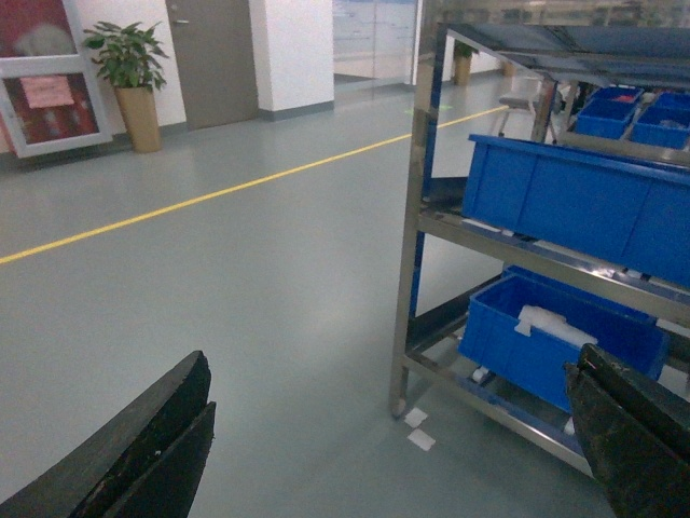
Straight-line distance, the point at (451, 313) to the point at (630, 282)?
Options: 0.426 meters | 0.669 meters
0.669 meters
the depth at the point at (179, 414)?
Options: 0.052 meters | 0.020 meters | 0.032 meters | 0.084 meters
0.084 meters
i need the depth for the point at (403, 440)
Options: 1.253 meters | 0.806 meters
1.253 meters
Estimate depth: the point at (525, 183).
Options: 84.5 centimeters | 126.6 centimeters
84.5 centimeters
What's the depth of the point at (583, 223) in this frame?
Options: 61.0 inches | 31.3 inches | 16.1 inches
31.3 inches
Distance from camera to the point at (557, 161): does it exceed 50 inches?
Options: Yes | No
No
